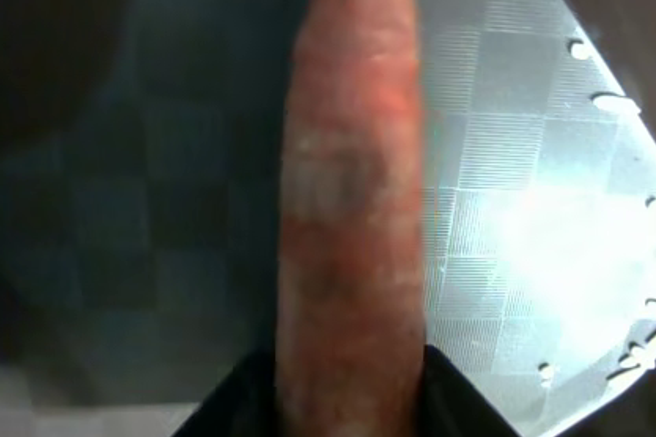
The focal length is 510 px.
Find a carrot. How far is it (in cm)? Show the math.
Pixel: (353, 268)
Endpoints: (282, 191), (420, 191)
Apparent span = 420 − 282 = 138 px
Real span ≈ 2.0 cm
Distance from the camera = focal length × real span ÷ apparent span = 510 × 2.0 ÷ 138 = 7.4 cm
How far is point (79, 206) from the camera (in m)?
0.081
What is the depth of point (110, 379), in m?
0.094
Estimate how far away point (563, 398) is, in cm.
10.2
